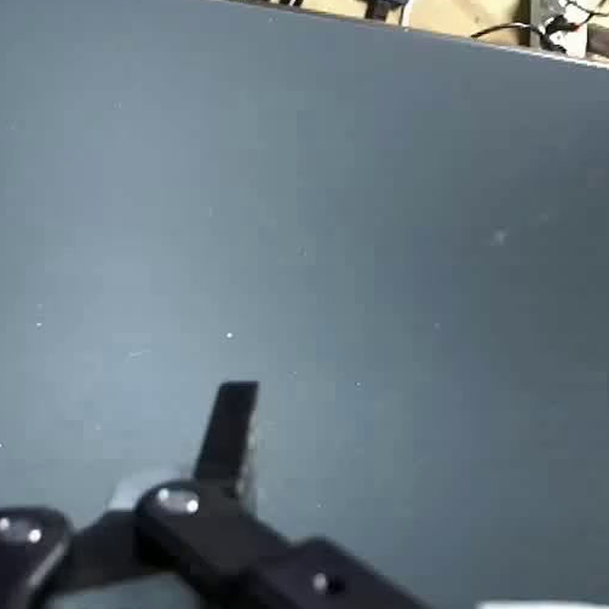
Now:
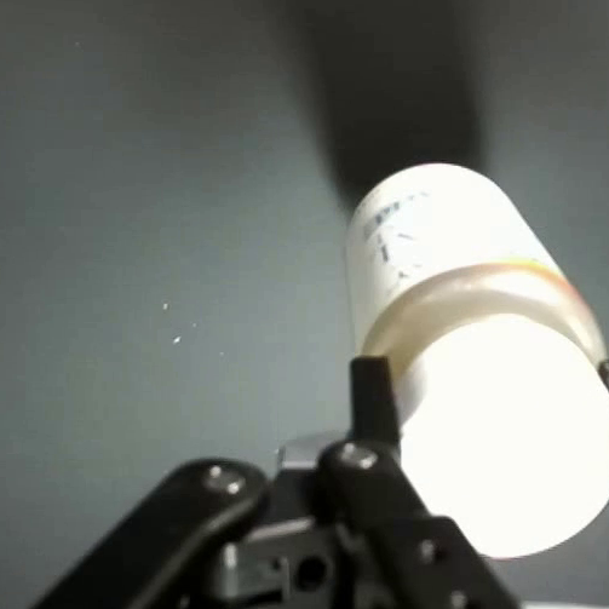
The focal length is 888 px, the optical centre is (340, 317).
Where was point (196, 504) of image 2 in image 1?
on the gripper
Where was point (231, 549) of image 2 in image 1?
on the gripper
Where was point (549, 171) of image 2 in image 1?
[251, 291]
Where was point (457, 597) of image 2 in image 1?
on the gripper
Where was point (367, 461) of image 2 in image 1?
on the gripper
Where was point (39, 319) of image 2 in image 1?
out of view
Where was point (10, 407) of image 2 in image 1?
out of view
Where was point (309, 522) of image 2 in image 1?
on the gripper
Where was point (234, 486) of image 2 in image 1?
on the gripper
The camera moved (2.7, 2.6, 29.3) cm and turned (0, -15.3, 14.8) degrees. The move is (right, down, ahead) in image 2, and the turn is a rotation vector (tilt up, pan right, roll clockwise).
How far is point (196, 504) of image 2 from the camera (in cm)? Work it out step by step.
Match in image 1: it moves with the camera, so can't triangulate
Estimated depth ≈ 11.2 cm
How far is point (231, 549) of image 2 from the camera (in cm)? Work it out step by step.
Match in image 1: it moves with the camera, so can't triangulate
Estimated depth ≈ 11.0 cm
